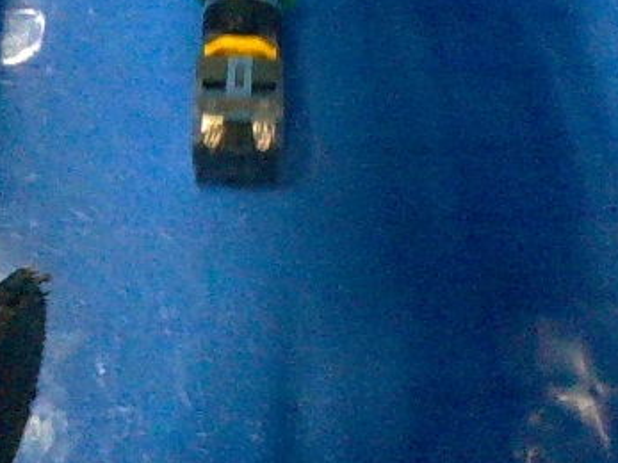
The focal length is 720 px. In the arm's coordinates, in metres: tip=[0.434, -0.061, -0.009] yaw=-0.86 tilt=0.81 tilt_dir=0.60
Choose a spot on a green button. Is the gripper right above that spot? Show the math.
Green button: at (241, 68)
Spot straight below the gripper: (256, 319)
Error right in the picture ≈ -0.010 m
Error up in the picture ≈ 0.082 m
Picture right, in the arm's axes = (cos(yaw), sin(yaw)) = (cos(-0.86), sin(-0.86)) = (0.652, -0.758)
Picture up, in the arm's axes = (-sin(yaw), cos(yaw)) = (0.758, 0.652)
Move = error right × picture right + error up × picture up = -0.010 × (0.652, -0.758) + 0.082 × (0.758, 0.652) = (0.056, 0.061) m
New position = tip + move = (0.434, -0.061) + (0.056, 0.061) = (0.490, 0.000) m
Distance to move = √(0.056² + 0.061²) = 0.083 m
Lined up (within 0.02 m)? 0.083 ≥ 0.02, so no
